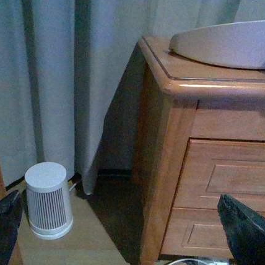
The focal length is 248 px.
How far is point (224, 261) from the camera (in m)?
0.611
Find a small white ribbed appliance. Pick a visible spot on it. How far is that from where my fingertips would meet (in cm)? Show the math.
Where the fingertips would meet: at (119, 201), depth ≈ 10.2 cm
Small white ribbed appliance: at (49, 200), depth ≈ 69.4 cm
Ahead = object depth - fingertip depth = 69.4 - 10.2 = 59.2 cm
Right of the fingertips ≈ -14.5 cm
Down from the fingertips ≈ 12.1 cm
Distance = √(ahead² + right² + down²) = √(59.2² + (-14.5)² + 12.1²) = 62.1 cm
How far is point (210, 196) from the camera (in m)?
0.429
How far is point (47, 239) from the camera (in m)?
0.726
